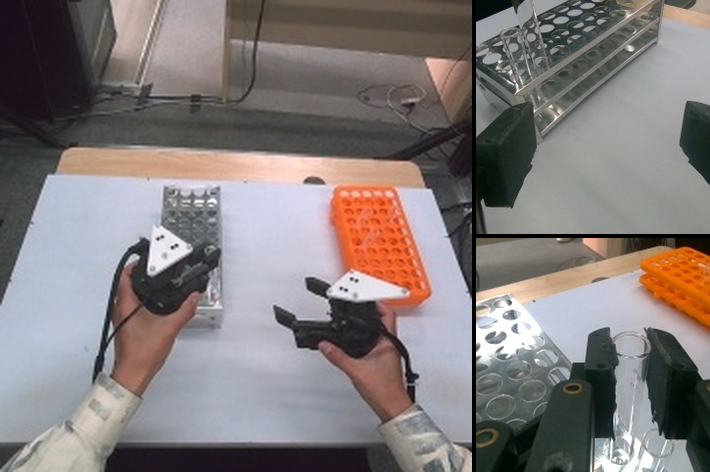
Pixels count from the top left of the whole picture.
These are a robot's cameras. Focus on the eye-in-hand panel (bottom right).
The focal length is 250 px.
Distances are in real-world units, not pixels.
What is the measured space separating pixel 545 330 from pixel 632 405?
0.266m

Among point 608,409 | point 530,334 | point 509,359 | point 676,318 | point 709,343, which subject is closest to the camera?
point 608,409

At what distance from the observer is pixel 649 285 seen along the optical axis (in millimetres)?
406

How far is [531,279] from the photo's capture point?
482 mm

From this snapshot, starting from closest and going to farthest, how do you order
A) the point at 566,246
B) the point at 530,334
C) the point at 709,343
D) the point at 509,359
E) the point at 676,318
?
the point at 509,359 < the point at 530,334 < the point at 709,343 < the point at 676,318 < the point at 566,246

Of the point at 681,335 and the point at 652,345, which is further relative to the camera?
the point at 681,335

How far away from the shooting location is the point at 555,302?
15.48 inches

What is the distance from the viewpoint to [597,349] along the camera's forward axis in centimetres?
9.2

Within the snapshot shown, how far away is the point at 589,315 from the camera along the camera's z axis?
373 mm

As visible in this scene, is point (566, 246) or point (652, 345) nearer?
point (652, 345)

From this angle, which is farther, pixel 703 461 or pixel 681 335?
pixel 681 335

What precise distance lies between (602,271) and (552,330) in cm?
23.3

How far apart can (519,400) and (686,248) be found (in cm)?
41.7

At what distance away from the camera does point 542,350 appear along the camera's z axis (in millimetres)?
215

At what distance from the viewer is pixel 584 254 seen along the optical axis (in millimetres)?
2158

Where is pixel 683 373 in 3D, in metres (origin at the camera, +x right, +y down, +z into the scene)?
(0.027, 0.006, 0.076)

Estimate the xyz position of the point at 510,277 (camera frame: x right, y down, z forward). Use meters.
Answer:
(-0.596, -0.565, 1.830)

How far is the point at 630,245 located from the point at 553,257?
659mm

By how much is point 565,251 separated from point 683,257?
1.962 metres

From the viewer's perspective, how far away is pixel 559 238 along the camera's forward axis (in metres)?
2.338

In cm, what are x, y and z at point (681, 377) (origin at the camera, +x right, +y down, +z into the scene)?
(2.7, 0.7, 7.6)

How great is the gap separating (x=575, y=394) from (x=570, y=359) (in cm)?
24.1

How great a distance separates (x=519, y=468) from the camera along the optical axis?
0.062 m
